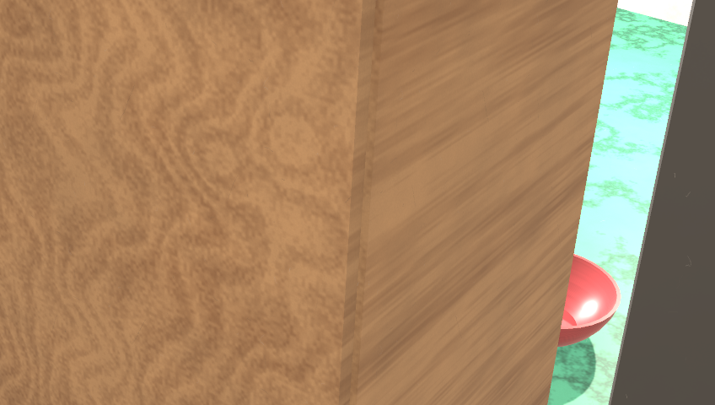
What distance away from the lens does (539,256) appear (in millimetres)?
599

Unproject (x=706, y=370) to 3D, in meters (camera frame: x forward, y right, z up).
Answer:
(0.548, 0.179, -0.086)

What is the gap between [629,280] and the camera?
89.5 centimetres

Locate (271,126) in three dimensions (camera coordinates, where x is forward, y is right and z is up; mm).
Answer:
(412, -33, 29)

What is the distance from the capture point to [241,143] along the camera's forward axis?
0.425 meters

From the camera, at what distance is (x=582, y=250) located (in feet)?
3.068

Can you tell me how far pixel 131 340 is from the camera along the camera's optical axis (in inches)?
20.32

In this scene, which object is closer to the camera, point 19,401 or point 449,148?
point 449,148

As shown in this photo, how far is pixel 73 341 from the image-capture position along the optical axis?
54.4 centimetres

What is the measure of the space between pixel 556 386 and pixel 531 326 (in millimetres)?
152

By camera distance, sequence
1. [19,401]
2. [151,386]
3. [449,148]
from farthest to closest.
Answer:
[19,401], [151,386], [449,148]

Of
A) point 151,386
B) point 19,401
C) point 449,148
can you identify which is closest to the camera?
point 449,148

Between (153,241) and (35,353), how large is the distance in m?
0.137

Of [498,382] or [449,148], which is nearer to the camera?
[449,148]

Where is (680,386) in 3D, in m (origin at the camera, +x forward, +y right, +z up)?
(0.555, 0.167, -0.096)

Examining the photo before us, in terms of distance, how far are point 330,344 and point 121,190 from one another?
0.120m

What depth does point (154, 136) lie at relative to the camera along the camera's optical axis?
452mm

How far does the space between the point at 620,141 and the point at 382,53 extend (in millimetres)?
812

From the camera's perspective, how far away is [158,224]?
0.472 meters

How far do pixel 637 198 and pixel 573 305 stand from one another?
22.9 centimetres

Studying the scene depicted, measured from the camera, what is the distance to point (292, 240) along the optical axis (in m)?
0.429

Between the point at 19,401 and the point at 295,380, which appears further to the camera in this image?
the point at 19,401

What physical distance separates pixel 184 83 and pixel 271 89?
0.045m
